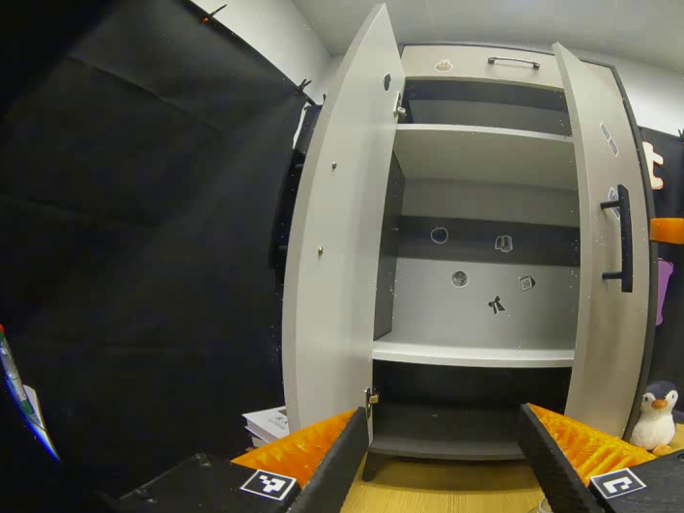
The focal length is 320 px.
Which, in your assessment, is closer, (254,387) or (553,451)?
(553,451)

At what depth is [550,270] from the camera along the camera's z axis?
0.613 meters

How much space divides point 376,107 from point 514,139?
0.271m

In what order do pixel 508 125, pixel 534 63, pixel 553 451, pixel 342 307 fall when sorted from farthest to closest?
pixel 508 125 > pixel 534 63 > pixel 342 307 > pixel 553 451

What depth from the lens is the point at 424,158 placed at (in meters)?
0.623

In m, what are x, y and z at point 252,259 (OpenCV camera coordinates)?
(-0.333, 0.007, 1.120)

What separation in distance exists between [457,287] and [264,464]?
666mm

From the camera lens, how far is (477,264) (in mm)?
671

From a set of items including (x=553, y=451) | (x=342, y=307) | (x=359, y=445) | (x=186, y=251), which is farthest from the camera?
(x=186, y=251)

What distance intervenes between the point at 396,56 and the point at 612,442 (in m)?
0.635

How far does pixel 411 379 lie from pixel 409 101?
0.745m

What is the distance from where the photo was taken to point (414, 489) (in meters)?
0.425

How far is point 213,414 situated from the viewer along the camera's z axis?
851mm

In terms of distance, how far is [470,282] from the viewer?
67.4 cm

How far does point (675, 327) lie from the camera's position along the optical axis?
23.88 inches

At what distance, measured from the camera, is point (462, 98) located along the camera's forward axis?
581 millimetres

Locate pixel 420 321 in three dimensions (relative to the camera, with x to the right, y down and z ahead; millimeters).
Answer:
(181, 173, 706)

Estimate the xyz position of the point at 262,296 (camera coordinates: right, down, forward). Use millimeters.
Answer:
(-309, 159, 1155)

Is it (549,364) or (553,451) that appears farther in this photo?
(549,364)

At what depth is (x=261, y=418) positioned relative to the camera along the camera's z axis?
58.9cm

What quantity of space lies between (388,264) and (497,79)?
0.498m

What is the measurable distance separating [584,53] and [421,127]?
2316 mm

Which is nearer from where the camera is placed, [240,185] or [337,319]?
[337,319]
